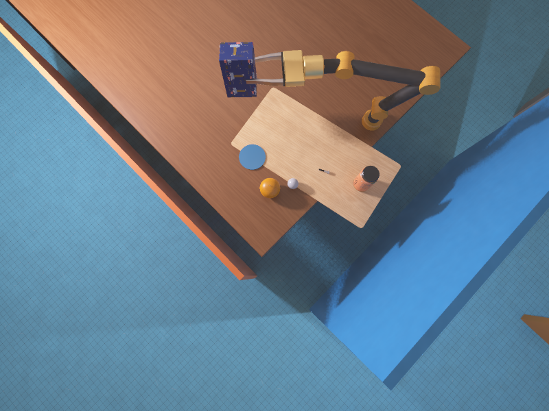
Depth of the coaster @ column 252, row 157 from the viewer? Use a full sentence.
In camera coordinates, the coaster @ column 252, row 157 has a depth of 1.30 metres.

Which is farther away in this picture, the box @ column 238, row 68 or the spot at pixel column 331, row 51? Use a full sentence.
When the box @ column 238, row 68 and the spot at pixel column 331, row 51 are compared by camera distance, the farther is the spot at pixel column 331, row 51.

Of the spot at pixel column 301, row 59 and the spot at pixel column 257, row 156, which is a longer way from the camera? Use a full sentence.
Depth comparison of the spot at pixel column 301, row 59 and the spot at pixel column 257, row 156: the farther is the spot at pixel column 257, row 156.

